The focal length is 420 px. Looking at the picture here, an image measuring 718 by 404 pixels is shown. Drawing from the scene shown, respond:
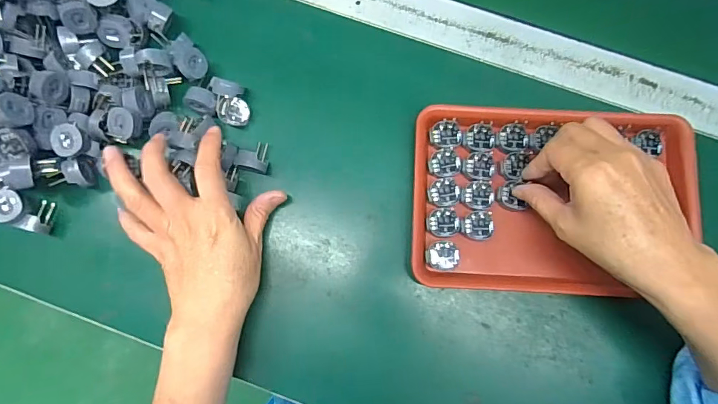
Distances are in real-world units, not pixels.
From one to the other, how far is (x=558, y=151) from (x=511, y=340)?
0.544ft

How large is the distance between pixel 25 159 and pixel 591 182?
42.7 centimetres

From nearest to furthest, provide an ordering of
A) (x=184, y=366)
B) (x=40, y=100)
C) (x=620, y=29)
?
(x=184, y=366) → (x=40, y=100) → (x=620, y=29)

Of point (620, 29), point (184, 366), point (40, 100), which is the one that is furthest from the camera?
point (620, 29)

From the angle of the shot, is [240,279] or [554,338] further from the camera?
[554,338]

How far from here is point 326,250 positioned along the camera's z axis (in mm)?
380

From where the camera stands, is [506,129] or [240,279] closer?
[240,279]

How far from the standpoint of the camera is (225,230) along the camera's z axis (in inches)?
13.17

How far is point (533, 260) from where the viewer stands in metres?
0.360

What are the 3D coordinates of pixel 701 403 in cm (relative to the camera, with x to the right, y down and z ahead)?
(25.7, 15.0, 31.7)

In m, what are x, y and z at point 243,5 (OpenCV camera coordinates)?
(-0.115, -0.195, 0.420)

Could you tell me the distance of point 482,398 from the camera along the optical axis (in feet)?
1.180

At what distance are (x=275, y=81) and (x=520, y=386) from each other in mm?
352

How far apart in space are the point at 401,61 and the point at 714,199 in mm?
339

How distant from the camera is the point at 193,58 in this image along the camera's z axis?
1.237ft

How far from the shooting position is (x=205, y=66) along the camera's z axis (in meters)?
0.384

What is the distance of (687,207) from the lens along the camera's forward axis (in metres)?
0.362

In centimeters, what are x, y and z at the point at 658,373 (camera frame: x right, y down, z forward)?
(25.5, 14.6, 36.1)

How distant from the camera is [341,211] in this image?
1.257 feet

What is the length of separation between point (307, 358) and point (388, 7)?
1.107 ft

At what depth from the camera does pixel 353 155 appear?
0.394 metres

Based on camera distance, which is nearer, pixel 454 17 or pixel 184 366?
pixel 184 366

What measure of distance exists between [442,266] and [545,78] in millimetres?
206
